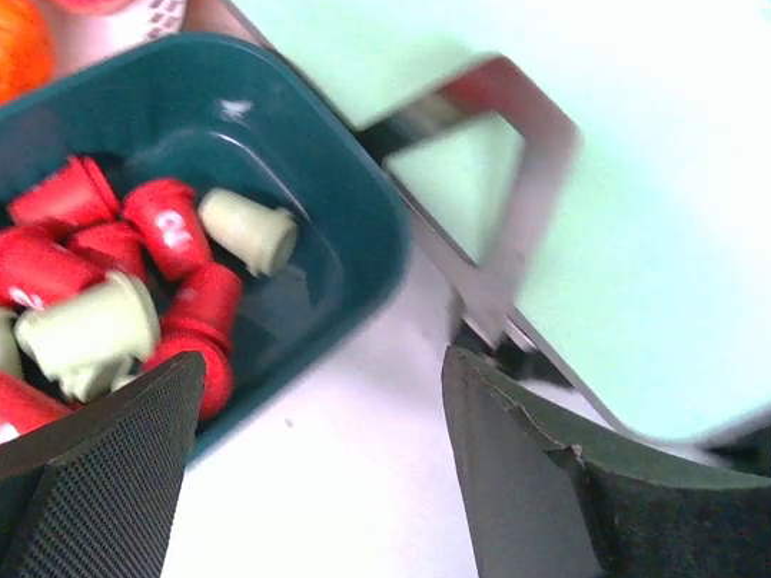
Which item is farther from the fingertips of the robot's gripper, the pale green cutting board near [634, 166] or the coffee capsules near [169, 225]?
The pale green cutting board
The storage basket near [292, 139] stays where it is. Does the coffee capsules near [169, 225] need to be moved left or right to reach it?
Right
